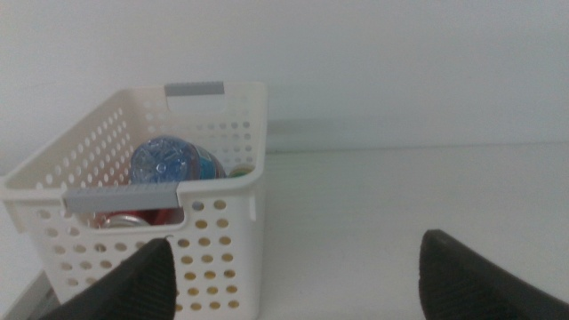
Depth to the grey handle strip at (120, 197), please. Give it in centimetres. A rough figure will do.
Approximately 25 cm
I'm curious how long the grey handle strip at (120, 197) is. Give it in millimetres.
Approximately 71 mm
